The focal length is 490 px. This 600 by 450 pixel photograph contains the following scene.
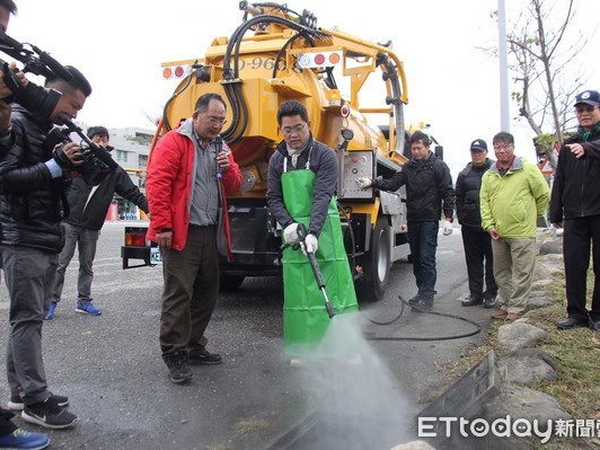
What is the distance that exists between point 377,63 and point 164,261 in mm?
4598

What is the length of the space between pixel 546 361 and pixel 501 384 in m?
0.94

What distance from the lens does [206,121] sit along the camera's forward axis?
3.60 meters

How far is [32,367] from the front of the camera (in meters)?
2.76

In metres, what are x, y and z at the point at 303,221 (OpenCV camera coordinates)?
(0.03, -0.03, 3.73)

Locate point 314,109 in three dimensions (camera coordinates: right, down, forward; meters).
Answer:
(0.16, -1.32, 5.68)

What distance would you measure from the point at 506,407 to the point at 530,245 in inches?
116

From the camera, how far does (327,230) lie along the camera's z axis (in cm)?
375

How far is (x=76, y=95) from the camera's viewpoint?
2731 millimetres

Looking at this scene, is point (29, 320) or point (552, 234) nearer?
point (29, 320)

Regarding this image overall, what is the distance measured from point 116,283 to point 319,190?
502 cm

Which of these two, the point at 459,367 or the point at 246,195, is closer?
the point at 459,367

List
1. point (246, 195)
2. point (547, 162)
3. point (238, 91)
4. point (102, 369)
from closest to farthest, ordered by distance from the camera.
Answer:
point (102, 369), point (238, 91), point (246, 195), point (547, 162)

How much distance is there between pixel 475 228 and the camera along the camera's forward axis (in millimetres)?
6177

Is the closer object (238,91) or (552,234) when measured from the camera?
(238,91)

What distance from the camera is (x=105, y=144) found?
5.62 meters

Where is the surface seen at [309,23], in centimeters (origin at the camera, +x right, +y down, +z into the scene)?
(11, -242, 593)

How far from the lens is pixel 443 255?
12.4m

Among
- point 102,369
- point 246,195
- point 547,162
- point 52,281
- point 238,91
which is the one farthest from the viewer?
point 547,162

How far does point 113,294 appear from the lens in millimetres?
6630

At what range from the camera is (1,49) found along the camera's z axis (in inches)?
88.8

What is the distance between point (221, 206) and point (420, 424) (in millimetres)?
2101

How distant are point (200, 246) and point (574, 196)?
3419mm
